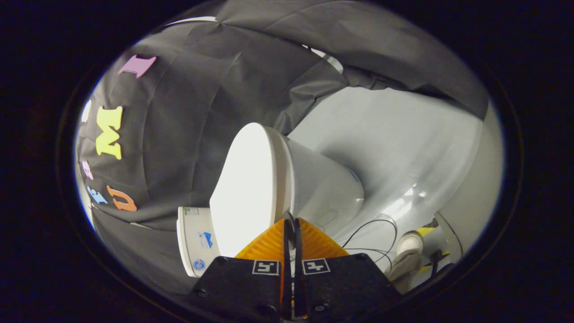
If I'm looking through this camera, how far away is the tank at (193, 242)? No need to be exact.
345 millimetres.
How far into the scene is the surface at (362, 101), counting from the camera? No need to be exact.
560 millimetres.
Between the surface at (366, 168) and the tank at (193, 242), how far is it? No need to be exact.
728 millimetres.
